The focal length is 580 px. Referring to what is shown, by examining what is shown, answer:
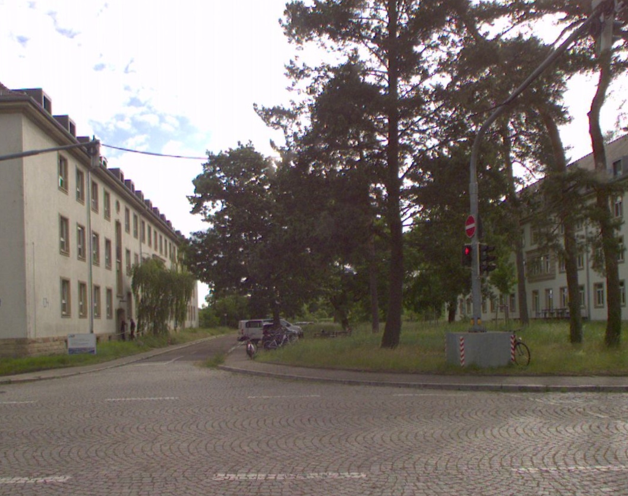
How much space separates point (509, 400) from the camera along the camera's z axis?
34.9 feet

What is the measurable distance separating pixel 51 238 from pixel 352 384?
69.9 ft

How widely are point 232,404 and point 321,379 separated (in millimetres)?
5704

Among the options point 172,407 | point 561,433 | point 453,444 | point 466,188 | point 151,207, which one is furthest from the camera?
point 151,207

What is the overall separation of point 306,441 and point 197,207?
30.8 metres

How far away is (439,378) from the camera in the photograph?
14634 mm

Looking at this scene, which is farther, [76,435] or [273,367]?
[273,367]

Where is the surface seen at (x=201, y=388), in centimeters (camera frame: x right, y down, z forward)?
(-276, 333, 1330)

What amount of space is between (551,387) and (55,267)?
25.5 m

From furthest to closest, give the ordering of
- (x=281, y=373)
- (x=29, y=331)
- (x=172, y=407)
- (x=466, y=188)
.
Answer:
1. (x=29, y=331)
2. (x=466, y=188)
3. (x=281, y=373)
4. (x=172, y=407)

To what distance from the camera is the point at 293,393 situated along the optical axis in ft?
39.8

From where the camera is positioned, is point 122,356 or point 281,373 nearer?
point 281,373

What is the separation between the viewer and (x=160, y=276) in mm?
45356

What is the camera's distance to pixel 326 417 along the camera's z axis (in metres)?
8.65

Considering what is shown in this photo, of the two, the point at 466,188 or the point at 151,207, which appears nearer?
the point at 466,188

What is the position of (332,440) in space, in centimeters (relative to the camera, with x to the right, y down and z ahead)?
(20, 241, 713)

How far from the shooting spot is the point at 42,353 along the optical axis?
89.0 feet

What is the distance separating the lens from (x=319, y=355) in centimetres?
2041

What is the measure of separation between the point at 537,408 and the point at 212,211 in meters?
31.5

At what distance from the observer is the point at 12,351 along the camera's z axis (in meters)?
25.4

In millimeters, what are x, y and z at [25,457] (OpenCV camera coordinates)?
(-3437, 2420, 6276)

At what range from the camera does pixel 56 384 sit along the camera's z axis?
15.3m

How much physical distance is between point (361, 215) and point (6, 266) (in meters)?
16.7
